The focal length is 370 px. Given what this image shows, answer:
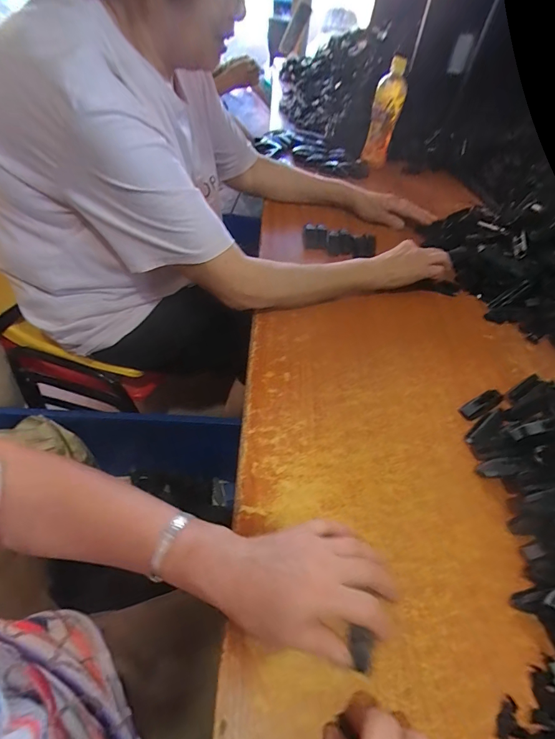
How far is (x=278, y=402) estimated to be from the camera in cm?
48.0

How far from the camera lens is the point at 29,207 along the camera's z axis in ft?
1.770

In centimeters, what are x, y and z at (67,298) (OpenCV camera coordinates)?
(-34.8, -11.7, 61.7)

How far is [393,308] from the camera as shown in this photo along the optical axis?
0.620m

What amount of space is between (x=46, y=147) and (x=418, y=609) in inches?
26.42

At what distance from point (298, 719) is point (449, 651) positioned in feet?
0.470

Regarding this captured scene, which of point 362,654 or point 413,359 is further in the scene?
point 413,359

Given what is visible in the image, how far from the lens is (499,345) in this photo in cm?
59.8

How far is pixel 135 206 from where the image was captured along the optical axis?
479 mm

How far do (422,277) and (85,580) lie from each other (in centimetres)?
89.8

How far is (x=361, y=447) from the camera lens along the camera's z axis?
1.478 ft

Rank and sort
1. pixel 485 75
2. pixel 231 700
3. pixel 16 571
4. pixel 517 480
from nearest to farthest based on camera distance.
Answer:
1. pixel 231 700
2. pixel 517 480
3. pixel 16 571
4. pixel 485 75

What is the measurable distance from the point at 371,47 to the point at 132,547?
60.01 inches

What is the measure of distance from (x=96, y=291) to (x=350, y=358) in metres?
0.428

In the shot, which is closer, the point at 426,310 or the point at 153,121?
the point at 153,121

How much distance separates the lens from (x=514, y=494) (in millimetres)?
433

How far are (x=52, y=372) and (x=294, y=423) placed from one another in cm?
58.9

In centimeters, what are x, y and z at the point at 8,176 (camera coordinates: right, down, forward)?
(-37.5, -26.9, 52.0)

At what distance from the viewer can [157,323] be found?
0.659 meters

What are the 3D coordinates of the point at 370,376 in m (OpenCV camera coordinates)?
(0.130, 0.009, 0.522)

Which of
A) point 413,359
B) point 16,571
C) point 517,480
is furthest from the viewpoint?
point 16,571

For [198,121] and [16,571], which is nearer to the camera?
[198,121]

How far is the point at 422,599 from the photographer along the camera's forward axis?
354mm
